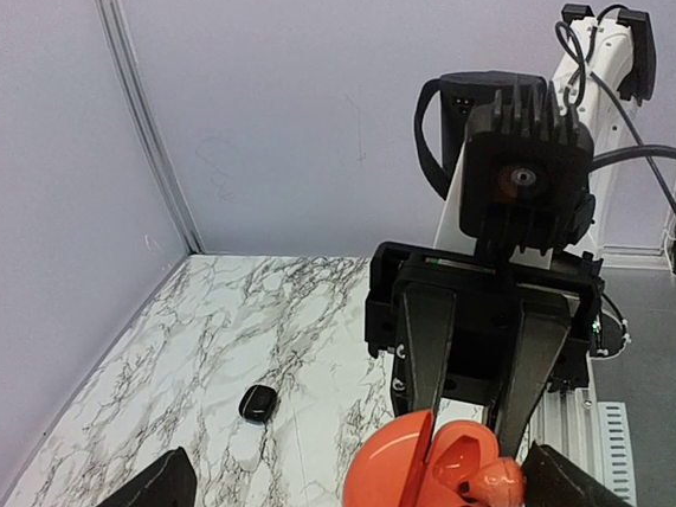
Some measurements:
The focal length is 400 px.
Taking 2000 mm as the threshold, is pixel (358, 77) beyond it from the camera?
No
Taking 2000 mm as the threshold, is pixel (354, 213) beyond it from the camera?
No
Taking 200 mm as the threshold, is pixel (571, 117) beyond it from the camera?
No
